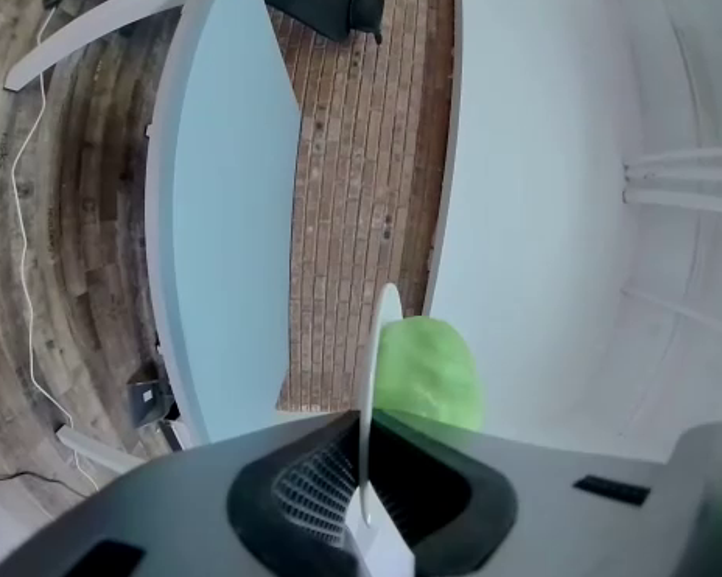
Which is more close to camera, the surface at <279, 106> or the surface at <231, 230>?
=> surface at <231, 230>
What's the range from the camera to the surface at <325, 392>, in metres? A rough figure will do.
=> 1.25
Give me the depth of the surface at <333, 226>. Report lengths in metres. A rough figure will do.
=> 1.03
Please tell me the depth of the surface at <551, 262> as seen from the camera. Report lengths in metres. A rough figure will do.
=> 1.05
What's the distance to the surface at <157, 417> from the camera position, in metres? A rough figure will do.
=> 0.92
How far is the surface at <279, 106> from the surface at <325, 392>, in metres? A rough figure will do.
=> 1.32
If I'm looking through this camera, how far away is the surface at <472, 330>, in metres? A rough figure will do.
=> 1.10
